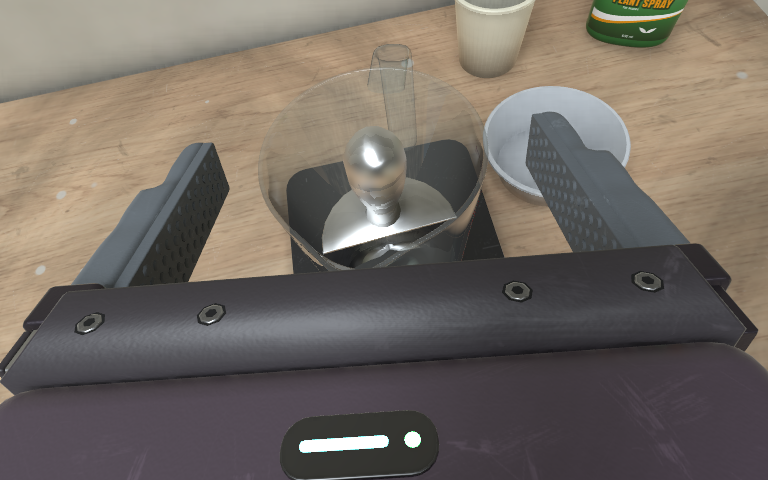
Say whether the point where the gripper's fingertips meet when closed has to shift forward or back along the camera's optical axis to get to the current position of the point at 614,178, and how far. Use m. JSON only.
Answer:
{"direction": "back", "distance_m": 0.044}

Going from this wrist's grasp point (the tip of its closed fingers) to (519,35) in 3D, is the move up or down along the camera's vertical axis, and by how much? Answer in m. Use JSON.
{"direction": "up", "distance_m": 0.162}

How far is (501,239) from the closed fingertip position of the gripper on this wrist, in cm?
24.2

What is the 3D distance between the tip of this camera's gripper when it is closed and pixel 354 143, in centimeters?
1.6

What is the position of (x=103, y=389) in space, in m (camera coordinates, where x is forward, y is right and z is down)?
(0.064, -0.040, 0.022)

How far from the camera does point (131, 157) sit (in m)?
0.47

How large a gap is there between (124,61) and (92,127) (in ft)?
0.29

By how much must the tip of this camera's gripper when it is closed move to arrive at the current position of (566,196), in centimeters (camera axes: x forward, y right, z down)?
(-3.4, 5.6, 1.9)

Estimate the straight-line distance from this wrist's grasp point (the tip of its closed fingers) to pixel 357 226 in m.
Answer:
0.07

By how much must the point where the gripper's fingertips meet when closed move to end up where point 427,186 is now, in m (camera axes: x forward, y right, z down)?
(0.071, 0.026, 0.004)

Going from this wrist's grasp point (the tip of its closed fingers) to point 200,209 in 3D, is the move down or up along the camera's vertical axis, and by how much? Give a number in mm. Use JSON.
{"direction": "down", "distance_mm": 22}

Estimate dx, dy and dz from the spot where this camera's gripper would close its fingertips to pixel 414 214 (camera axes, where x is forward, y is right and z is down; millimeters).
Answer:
(67, 19, 18)

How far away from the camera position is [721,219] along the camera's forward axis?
1.194 ft

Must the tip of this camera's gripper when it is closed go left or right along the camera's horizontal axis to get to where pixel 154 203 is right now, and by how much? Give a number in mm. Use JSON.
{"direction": "left", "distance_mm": 61}

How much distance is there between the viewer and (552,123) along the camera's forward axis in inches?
5.66

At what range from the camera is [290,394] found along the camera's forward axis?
0.06 meters

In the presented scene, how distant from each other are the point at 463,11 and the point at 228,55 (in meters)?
0.28

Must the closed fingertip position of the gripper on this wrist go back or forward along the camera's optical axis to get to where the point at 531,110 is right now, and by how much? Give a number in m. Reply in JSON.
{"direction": "forward", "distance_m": 0.247}

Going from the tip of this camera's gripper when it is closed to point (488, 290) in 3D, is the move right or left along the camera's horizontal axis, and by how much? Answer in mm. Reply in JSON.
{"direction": "right", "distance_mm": 21}

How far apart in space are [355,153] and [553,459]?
11.2 cm
